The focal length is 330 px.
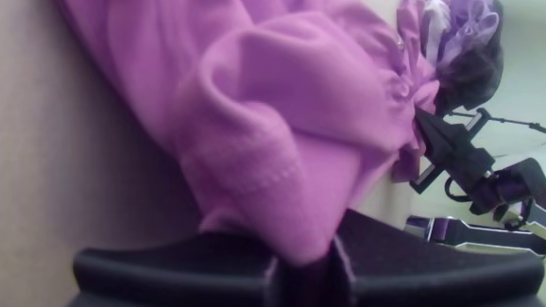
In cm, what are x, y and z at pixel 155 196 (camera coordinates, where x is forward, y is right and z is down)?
(12.0, -4.6, 1.7)

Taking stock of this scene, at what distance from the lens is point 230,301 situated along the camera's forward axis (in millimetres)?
41

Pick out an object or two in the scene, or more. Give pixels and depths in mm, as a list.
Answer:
- t-shirt [291, 87]: 81 mm

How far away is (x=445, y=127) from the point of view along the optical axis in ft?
1.377

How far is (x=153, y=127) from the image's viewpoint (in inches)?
3.44

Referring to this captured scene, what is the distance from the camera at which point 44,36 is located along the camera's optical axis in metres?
0.072

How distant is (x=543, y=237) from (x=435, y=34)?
42.3 centimetres

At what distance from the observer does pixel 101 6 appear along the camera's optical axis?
77mm

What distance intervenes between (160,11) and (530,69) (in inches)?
88.12

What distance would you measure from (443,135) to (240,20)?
41.3cm

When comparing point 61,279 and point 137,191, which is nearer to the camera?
point 61,279

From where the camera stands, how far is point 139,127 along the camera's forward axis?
0.109 m

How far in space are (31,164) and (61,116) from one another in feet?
0.057

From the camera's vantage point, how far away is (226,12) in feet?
0.286

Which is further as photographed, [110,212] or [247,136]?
[110,212]

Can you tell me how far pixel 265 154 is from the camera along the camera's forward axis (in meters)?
0.068

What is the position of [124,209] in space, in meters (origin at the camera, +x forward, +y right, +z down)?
(0.108, -0.054, 0.021)

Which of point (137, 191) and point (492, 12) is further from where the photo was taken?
point (492, 12)
